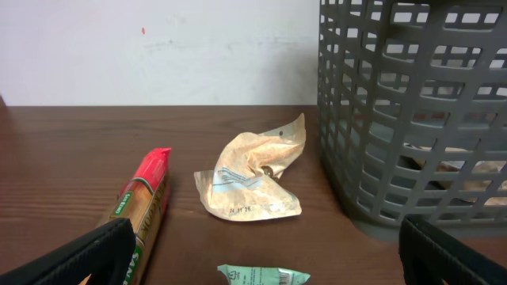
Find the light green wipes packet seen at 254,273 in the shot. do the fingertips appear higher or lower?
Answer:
Higher.
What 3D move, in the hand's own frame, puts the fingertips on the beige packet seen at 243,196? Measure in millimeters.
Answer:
13mm to the left, then 116mm down, then 172mm forward.
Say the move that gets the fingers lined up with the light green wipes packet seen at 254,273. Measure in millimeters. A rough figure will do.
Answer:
1mm to the right, then 130mm down.
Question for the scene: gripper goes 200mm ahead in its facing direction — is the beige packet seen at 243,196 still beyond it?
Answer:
No.
